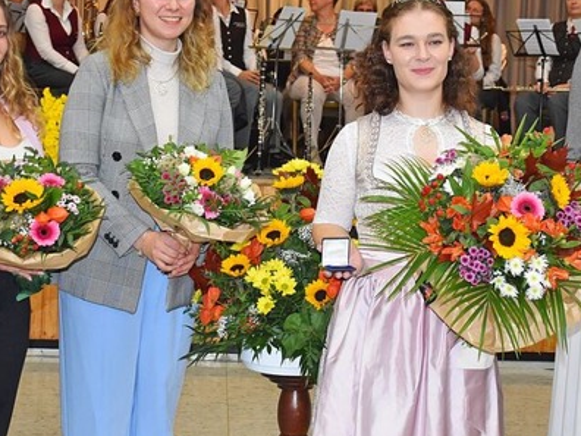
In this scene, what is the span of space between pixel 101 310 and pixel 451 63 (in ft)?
3.71

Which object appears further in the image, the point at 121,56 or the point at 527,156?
the point at 121,56

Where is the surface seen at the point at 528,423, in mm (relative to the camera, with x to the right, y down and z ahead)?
(1147, 988, 5910)

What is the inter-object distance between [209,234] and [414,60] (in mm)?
676

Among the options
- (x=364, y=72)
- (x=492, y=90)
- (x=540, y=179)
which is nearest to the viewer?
(x=540, y=179)

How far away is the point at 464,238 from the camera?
8.71 ft

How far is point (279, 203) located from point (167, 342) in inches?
29.6

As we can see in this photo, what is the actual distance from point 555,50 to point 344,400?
827 cm

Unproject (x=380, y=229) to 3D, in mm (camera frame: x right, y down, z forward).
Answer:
(208, 27, 2829)

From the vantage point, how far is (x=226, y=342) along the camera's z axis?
3.61 metres

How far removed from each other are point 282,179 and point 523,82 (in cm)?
1078

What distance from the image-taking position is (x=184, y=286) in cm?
342

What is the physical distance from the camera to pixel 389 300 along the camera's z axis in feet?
9.53

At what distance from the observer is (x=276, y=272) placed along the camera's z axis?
11.8ft

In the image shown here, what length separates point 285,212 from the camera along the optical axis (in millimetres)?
3830

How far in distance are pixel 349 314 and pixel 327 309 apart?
51 centimetres

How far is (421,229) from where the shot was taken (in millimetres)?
2751

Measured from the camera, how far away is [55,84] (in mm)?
8986

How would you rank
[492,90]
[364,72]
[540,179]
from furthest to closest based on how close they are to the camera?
[492,90] > [364,72] > [540,179]

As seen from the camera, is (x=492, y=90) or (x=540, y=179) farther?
(x=492, y=90)

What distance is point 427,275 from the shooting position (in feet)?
8.81

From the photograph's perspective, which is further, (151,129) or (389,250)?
(151,129)

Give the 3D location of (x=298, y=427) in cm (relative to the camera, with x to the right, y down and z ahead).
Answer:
(2, 63, 371)
